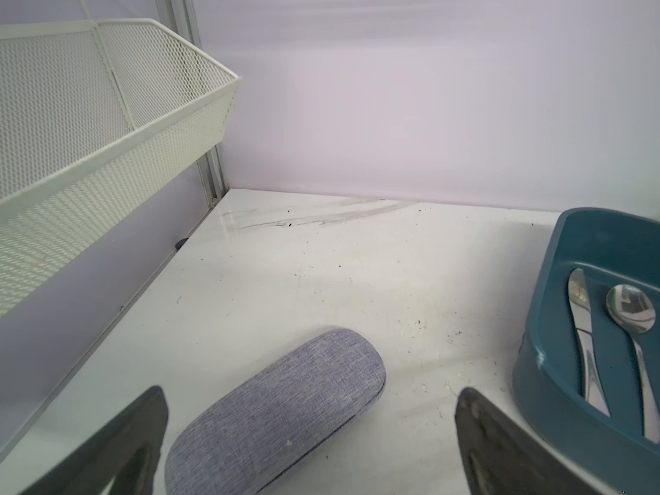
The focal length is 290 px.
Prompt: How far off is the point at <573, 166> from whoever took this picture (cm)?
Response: 43.0 centimetres

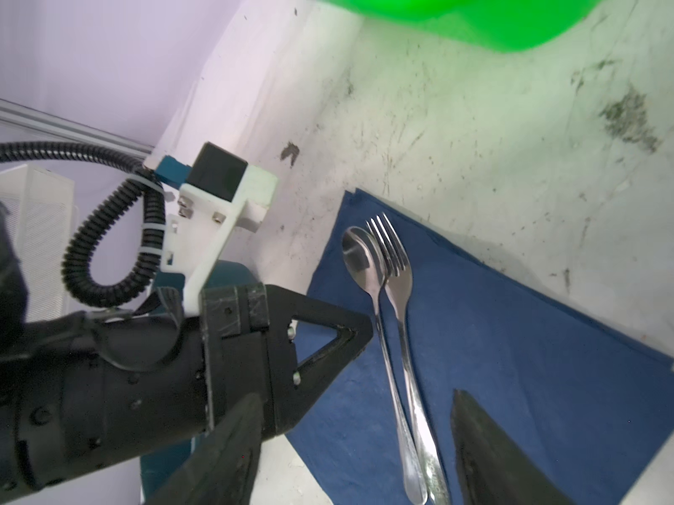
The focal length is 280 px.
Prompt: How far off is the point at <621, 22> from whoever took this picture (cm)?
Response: 11.9 centimetres

